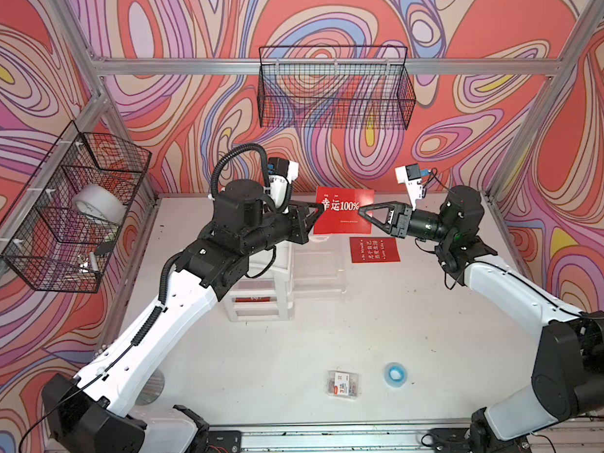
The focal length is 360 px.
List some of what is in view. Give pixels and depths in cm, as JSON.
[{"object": "blue tape roll", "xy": [396, 374], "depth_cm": 84.6}, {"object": "white tape roll in basket", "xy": [90, 199], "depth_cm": 76.7}]
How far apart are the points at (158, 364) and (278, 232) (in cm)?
25.9
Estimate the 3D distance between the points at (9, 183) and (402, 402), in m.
0.929
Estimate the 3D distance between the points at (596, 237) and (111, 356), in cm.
98.7
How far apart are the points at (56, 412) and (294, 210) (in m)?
0.397
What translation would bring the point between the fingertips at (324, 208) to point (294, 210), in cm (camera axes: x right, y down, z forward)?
-5.3, 0.9, -9.7
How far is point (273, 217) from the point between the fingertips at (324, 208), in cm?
12.7
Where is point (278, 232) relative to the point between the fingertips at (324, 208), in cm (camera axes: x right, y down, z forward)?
-8.0, 4.6, -9.4
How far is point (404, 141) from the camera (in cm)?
111.7
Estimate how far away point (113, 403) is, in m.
0.393
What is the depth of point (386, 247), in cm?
109.0
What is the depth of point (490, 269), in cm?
59.0
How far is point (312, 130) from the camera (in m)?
1.091
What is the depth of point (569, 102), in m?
0.921
